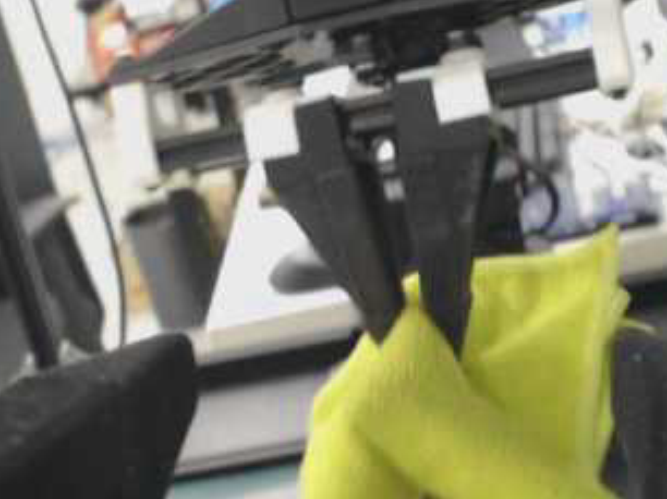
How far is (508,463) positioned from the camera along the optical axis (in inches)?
13.56

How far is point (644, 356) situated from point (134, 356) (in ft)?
0.166

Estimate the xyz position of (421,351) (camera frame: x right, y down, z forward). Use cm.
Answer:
(2.3, 2.6, 36.0)

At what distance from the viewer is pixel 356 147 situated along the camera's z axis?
40.1 cm

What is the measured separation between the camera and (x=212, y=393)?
0.927 m

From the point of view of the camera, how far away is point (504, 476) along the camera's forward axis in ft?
1.126

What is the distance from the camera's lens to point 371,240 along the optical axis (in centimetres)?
39.1

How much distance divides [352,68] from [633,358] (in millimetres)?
278

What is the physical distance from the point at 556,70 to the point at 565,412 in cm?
10.2

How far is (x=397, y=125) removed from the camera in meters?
0.387

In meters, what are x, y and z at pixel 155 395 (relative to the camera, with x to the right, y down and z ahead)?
(-0.018, 0.014, 0.140)

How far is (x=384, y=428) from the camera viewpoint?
1.139ft

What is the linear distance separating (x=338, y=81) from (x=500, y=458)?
0.130 metres

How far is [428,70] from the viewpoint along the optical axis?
394 millimetres

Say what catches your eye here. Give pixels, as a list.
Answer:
- towel (495, 423)
